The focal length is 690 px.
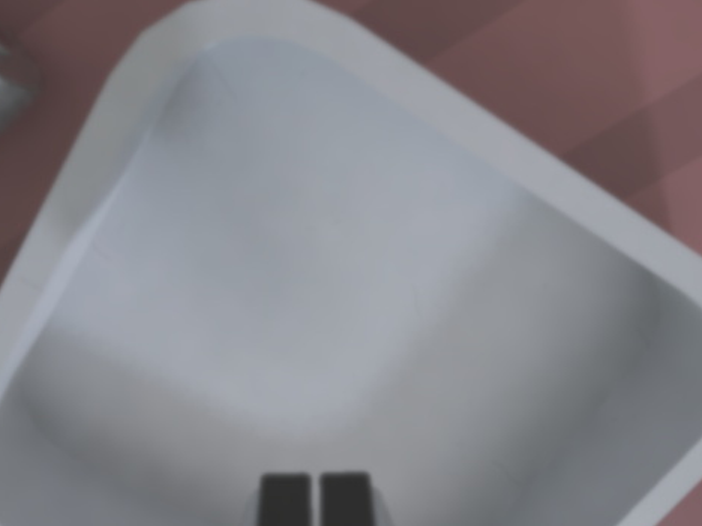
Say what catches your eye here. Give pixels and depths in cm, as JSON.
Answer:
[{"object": "tray", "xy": [335, 309], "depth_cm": 12.5}]

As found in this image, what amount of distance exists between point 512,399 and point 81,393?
0.082 meters

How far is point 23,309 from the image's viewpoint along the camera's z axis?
97 millimetres

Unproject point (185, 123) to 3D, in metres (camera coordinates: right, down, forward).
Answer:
(-0.027, -0.023, 0.112)

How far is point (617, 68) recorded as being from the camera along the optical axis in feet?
0.380

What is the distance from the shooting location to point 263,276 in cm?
12.2

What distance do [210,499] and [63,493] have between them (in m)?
0.029

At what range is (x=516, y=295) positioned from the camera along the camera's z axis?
0.126 meters

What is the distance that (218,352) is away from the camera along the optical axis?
0.416 feet

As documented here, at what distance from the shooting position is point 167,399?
0.426 ft

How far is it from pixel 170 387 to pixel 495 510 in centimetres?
7.1

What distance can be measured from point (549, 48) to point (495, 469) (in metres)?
0.080

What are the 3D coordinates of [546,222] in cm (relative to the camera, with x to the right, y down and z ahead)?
(3.4, -0.7, 12.1)

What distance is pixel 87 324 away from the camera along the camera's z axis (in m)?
0.123

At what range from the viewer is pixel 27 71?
0.336 ft
